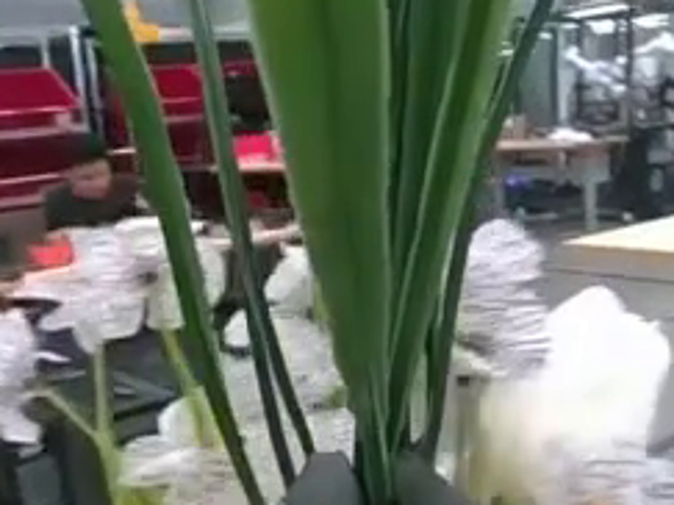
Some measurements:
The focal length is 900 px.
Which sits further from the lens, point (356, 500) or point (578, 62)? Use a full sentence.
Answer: Between point (578, 62) and point (356, 500), the more distant from the lens is point (578, 62).
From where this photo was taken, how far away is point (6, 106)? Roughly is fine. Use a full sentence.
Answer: By my estimate, point (6, 106) is 15 feet from the camera.
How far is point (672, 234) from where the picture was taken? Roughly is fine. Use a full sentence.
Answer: From the viewpoint of this photo, point (672, 234) is 7 feet away.
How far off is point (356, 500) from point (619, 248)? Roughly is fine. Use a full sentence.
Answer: The vector from point (619, 248) to point (356, 500) has a length of 6 feet.
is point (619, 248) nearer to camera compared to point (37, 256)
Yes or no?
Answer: yes
